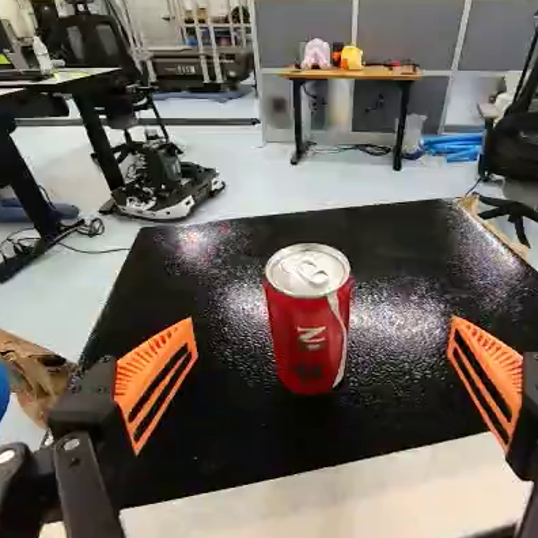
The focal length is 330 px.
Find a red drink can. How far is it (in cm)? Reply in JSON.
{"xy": [303, 338], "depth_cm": 20.3}
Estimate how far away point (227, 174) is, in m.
2.598
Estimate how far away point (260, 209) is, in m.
2.137
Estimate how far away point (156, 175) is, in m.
2.035
